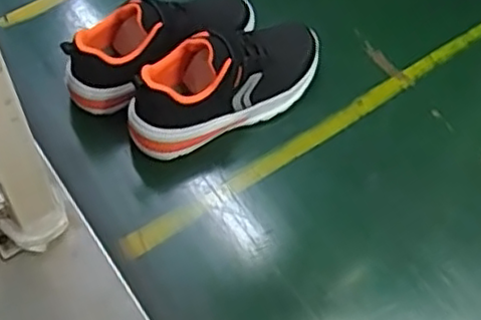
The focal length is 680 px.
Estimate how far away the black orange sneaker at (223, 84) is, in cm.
73.3
